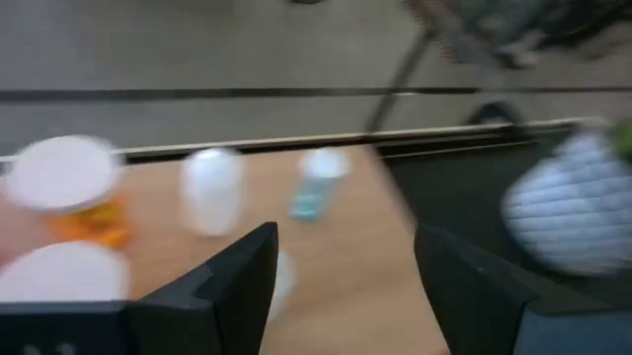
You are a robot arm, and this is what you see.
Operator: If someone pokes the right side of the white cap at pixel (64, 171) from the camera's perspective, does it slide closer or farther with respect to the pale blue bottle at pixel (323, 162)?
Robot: farther
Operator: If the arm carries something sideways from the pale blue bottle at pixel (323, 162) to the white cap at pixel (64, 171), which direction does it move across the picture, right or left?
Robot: left
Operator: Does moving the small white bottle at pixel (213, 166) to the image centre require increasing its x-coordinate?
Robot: yes
